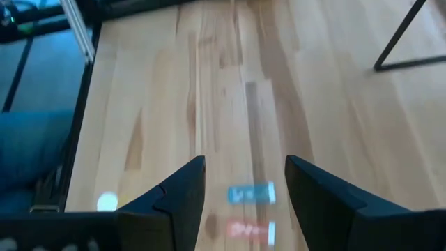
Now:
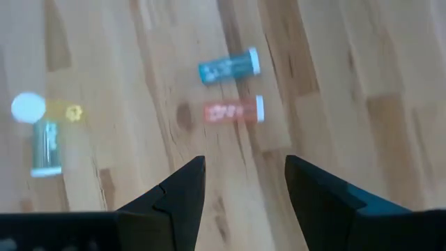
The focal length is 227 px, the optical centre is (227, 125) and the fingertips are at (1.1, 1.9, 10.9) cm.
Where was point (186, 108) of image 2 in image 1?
[214, 219]
